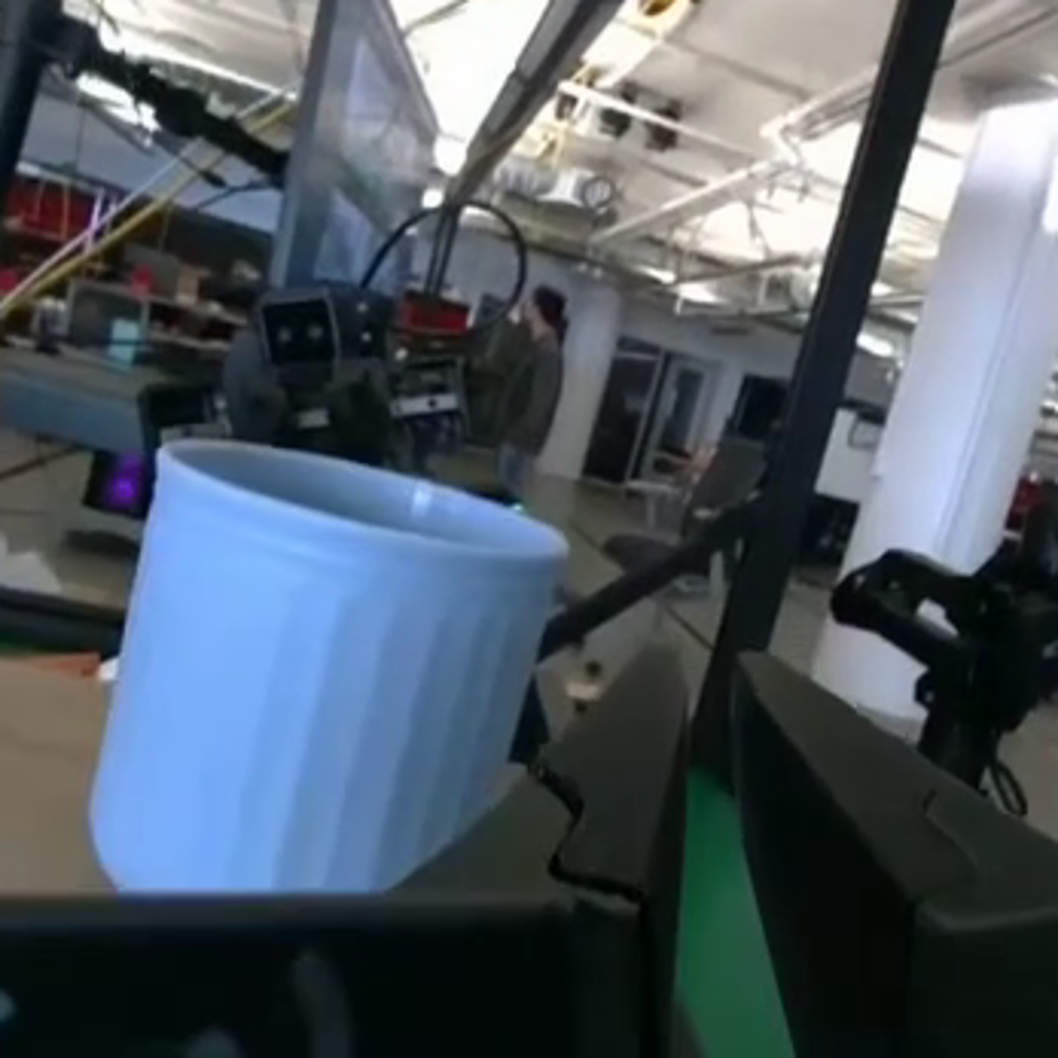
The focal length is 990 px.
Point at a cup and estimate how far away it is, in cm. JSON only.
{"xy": [346, 586], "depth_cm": 18.9}
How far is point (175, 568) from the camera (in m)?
0.194
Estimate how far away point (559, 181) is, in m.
4.755
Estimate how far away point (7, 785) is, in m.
0.246
